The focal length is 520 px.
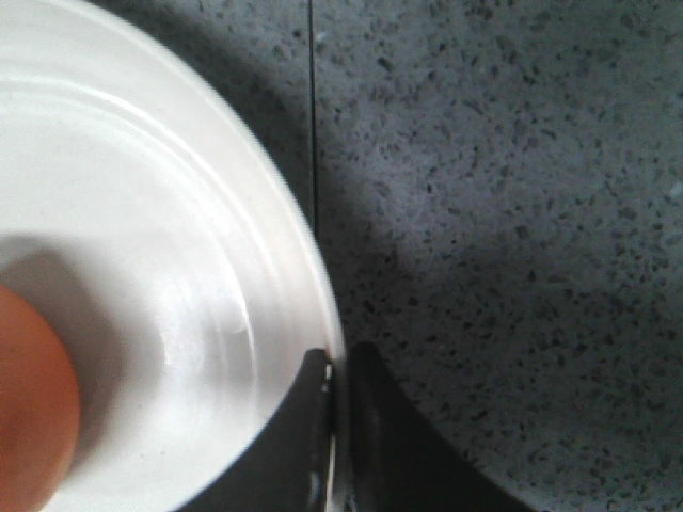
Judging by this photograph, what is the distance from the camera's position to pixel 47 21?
129mm

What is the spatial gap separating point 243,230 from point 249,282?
1.4cm

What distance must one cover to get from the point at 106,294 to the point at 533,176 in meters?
0.119

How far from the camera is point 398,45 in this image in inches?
5.45

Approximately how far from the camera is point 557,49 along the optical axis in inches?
5.24

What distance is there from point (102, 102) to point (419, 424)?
11.4 cm

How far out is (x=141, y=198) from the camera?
0.464 feet

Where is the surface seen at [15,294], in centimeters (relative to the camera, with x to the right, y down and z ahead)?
(-8.5, 1.4, 14.0)

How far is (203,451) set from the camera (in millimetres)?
145

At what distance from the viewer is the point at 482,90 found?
0.447 feet

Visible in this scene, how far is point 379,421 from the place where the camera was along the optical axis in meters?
0.082

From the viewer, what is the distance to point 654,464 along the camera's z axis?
0.136 m

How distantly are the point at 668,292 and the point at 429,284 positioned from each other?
0.059m

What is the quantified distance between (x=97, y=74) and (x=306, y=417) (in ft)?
0.340

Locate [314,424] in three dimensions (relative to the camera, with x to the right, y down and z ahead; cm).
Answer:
(-0.4, 2.8, 8.2)

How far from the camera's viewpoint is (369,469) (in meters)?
0.080

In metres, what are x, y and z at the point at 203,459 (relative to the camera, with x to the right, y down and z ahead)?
(-0.037, 0.059, 0.145)
